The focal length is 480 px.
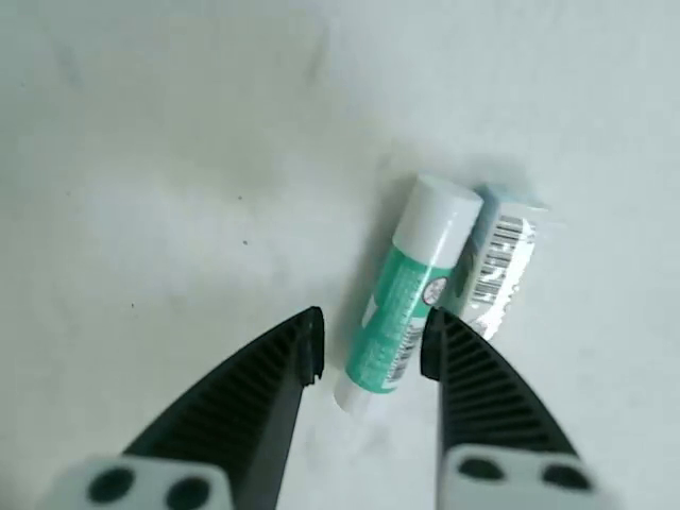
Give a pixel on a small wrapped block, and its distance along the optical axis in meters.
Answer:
(494, 256), 0.151 meters

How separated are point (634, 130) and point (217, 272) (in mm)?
144

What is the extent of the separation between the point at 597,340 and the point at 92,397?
194 millimetres

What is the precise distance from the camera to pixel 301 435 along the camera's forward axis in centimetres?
19.4

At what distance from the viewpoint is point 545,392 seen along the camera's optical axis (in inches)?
7.27

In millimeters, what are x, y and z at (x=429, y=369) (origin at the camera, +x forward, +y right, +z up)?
(122, 20, -29)

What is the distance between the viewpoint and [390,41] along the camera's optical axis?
0.14 meters

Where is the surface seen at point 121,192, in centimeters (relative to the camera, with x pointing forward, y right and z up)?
(15.9, -7.6, 2.1)

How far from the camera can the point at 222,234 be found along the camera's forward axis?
0.538ft

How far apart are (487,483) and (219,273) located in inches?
4.77

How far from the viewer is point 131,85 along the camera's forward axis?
0.15 m

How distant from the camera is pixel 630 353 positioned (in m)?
0.18

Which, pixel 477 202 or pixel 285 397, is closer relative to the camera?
pixel 285 397

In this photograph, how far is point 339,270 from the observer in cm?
16.8

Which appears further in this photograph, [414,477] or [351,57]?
[414,477]

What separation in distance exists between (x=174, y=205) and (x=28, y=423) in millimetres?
117

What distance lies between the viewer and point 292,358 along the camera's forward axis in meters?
0.12

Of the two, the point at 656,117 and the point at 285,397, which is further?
the point at 656,117
